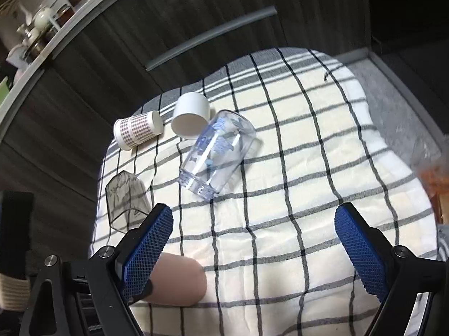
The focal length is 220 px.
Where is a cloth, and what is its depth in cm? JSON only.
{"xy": [287, 298], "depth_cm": 21.0}
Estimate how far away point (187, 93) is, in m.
0.376
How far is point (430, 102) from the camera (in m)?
0.599
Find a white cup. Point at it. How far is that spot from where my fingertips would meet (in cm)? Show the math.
Where the fingertips would meet: pixel (255, 207), depth ≈ 12.9 cm
White cup: pixel (191, 116), depth ≈ 35.0 cm
Forward = object depth − fingertip depth = 35.0 − 12.9 = 22.1 cm
Right of the fingertips ≈ -10.2 cm
Down from the fingertips ≈ -8.4 cm
Straight-line distance = √(forward² + right² + down²) = √(22.1² + (-10.2)² + (-8.4)²) = 25.7 cm
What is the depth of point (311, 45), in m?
0.894
